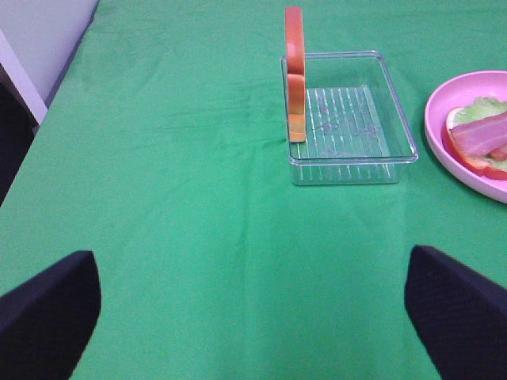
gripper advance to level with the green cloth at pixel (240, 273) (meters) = 0.22
